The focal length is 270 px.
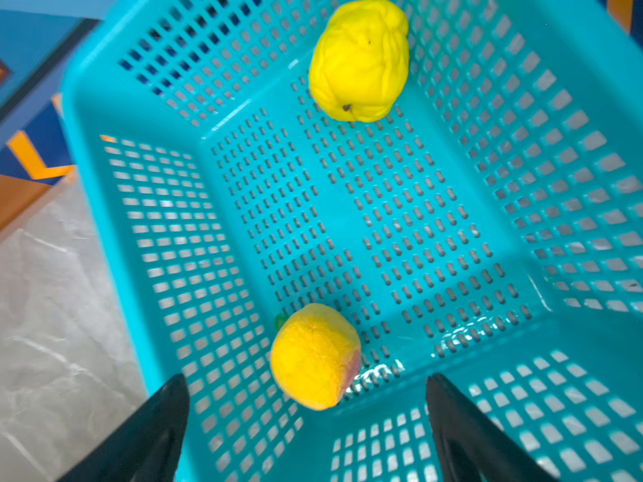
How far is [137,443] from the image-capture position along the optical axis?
64mm

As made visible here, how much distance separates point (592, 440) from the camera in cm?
13.0

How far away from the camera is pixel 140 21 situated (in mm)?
178

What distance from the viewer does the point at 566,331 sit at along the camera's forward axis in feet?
0.598

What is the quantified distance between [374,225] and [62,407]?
420 millimetres

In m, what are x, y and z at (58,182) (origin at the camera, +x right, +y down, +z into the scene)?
(-0.372, -0.077, 0.360)

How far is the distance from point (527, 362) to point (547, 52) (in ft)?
0.540

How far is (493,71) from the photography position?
0.481 feet

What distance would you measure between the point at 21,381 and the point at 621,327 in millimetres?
596

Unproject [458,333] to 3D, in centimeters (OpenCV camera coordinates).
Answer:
(10.1, 6.4, 20.6)

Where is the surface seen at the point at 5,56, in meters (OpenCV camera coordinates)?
(-0.282, -0.153, 0.223)

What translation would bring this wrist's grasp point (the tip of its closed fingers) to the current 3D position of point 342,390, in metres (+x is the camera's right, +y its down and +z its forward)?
(0.018, 0.042, 0.084)

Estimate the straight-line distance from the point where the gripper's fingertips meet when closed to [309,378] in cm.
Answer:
8.4

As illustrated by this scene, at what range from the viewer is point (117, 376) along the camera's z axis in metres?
0.295

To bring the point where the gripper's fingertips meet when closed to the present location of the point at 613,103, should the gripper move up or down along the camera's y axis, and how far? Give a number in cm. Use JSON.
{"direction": "up", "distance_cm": 9.7}

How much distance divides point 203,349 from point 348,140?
19.0 cm

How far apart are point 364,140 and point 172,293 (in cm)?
18.7

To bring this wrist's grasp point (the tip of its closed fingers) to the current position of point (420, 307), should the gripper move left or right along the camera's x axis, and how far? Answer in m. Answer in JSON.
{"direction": "right", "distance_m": 0.080}

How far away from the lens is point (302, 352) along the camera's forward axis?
177mm

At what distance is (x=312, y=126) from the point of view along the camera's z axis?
24.3cm

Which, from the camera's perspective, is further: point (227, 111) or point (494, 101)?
point (227, 111)

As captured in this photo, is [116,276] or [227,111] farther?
[227,111]

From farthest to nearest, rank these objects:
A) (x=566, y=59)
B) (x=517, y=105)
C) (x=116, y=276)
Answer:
1. (x=116, y=276)
2. (x=517, y=105)
3. (x=566, y=59)

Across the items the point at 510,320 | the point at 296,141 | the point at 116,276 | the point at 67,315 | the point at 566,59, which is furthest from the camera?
the point at 67,315

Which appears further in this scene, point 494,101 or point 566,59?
point 494,101

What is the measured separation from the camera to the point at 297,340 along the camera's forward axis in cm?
18.1

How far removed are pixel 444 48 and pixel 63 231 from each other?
1.473 feet
